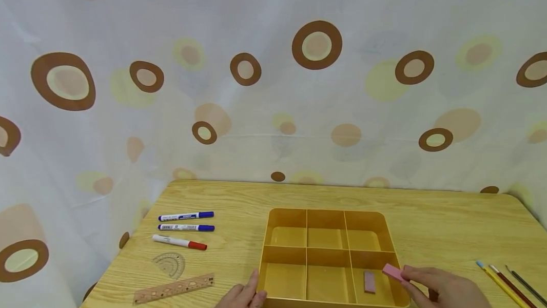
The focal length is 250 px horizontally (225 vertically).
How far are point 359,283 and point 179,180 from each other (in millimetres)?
598

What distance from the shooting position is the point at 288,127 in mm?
649

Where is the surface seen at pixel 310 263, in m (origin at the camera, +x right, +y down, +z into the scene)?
(0.079, 0.260, 0.539)

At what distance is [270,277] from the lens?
52.9cm

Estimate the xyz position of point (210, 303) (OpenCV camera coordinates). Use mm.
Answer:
(-124, 327, 498)

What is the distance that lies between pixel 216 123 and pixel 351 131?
345mm

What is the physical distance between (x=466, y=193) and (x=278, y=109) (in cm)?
57.5

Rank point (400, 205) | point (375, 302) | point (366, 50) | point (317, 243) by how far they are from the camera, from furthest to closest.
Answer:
1. point (400, 205)
2. point (317, 243)
3. point (366, 50)
4. point (375, 302)

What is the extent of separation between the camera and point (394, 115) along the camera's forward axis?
0.59 meters

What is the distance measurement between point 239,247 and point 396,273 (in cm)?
33.9

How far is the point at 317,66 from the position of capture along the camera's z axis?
1.774 feet

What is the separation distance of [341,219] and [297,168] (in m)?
0.23

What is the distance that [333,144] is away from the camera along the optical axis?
2.196 feet

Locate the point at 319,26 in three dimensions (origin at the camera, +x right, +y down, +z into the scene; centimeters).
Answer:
(8.9, -27.3, 49.3)

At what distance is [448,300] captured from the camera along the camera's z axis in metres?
0.33

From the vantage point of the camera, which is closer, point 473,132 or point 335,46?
point 335,46

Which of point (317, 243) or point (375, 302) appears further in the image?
point (317, 243)

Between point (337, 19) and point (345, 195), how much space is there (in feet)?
1.57

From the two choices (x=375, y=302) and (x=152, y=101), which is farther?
(x=152, y=101)

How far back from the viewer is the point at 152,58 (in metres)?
0.55

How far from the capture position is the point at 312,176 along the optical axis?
750mm

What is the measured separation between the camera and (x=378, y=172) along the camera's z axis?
0.70 m

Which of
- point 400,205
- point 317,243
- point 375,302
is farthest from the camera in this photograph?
point 400,205
